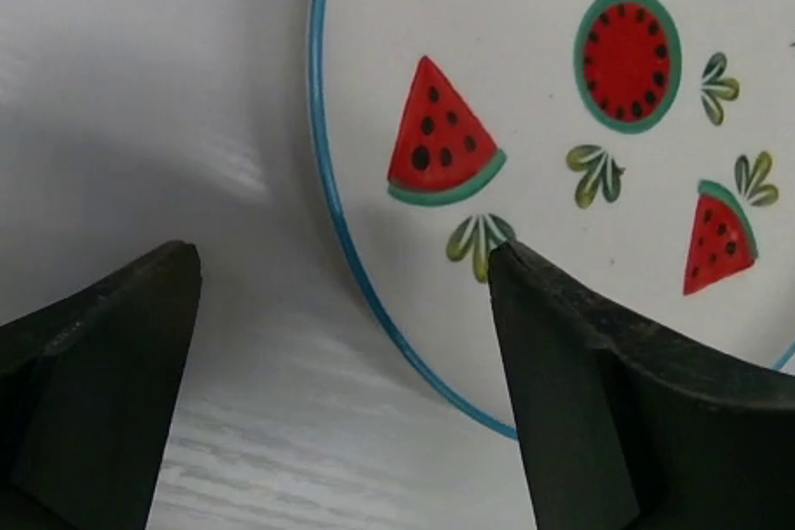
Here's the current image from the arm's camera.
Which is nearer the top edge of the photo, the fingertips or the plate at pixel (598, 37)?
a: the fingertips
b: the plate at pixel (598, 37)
b
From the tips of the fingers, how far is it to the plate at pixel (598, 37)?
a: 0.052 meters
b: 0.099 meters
b
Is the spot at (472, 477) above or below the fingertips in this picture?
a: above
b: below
b
